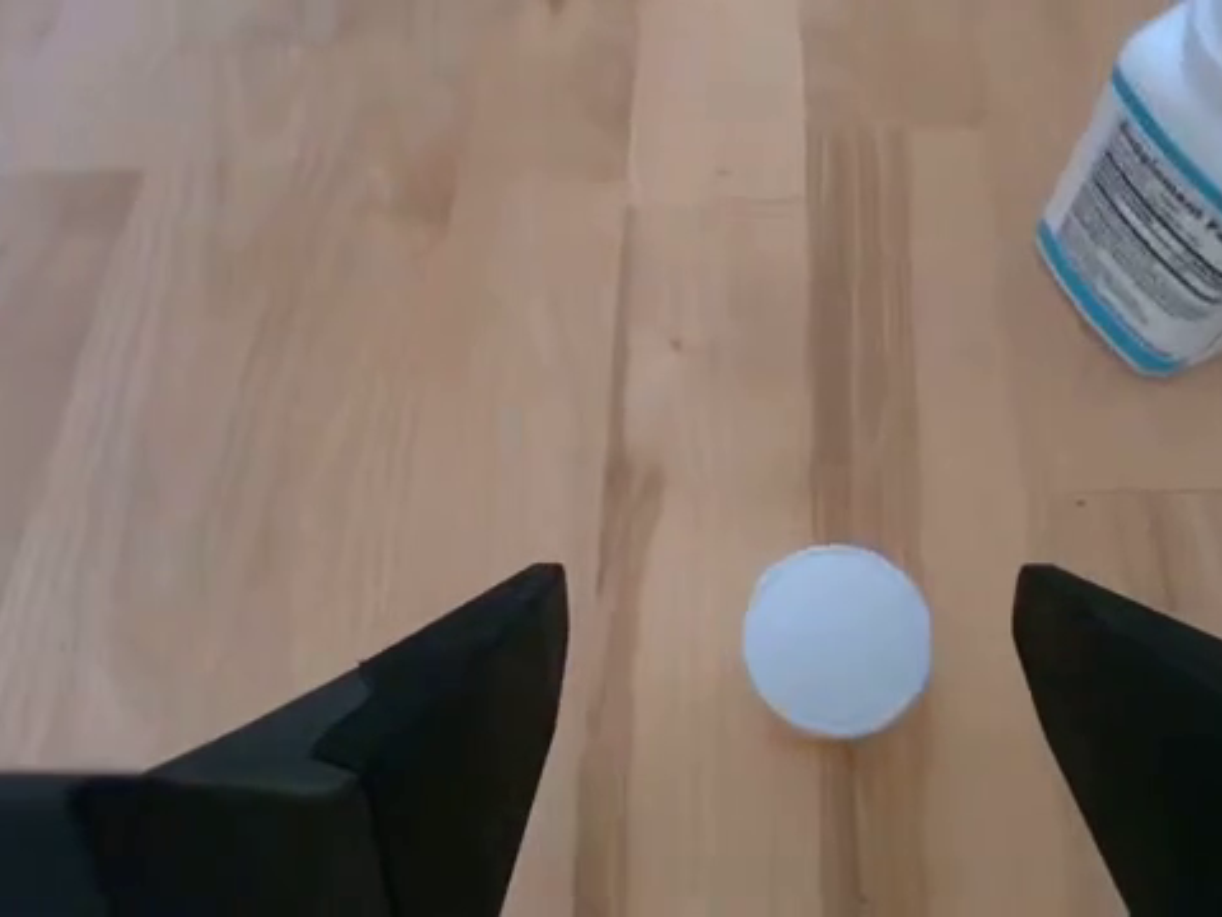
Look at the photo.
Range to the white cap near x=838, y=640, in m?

0.112 m.

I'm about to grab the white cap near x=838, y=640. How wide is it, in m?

0.025 m.

